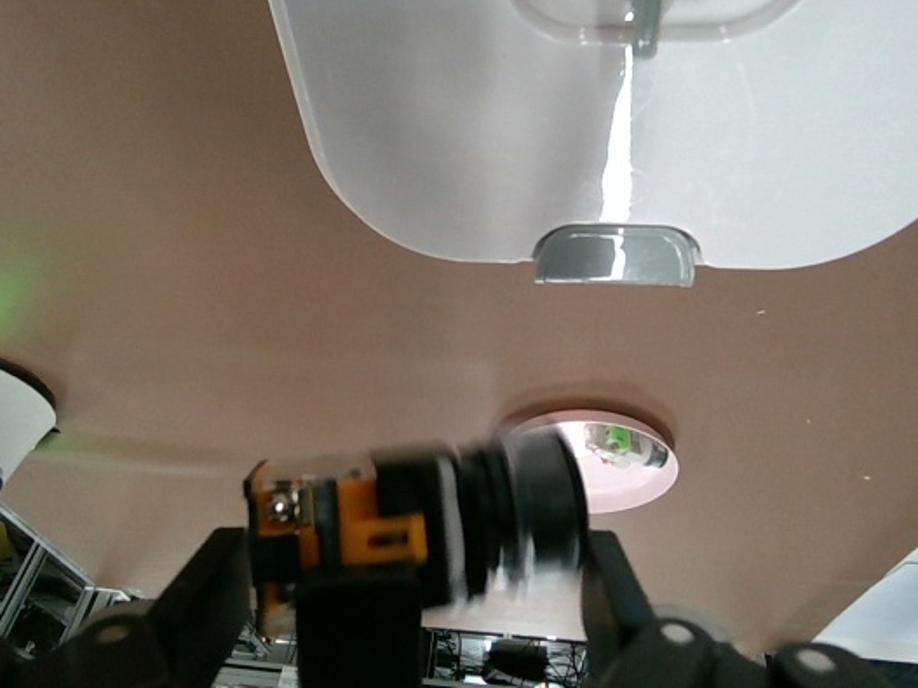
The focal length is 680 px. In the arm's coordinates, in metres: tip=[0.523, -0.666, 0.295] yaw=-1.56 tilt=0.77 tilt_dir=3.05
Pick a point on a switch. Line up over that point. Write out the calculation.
Switch: at (417, 521)
Where the gripper would land: (462, 193)
Offset right in the image ≈ 0.002 m
Offset up in the image ≈ 0.029 m (measured parallel to the ground, though from here the point appears below the landing spot)
Image right, in the arm's axes = (cos(yaw), sin(yaw)) = (cos(-1.56), sin(-1.56)) = (0.011, -1.000)
Image up, in the arm's axes = (-sin(yaw), cos(yaw)) = (1.000, 0.011)
Move = offset right × image right + offset up × image up = 0.002 × (0.011, -1.000) + 0.029 × (1.000, 0.011) = (0.029, -0.002) m
Target = tip + move = (0.523, -0.666) + (0.029, -0.002) = (0.552, -0.668) m
Distance to move = √(0.029² + (-0.002)²) = 0.029 m
Lined up before the move (within 0.02 m)? 0.029 ≥ 0.02, so no
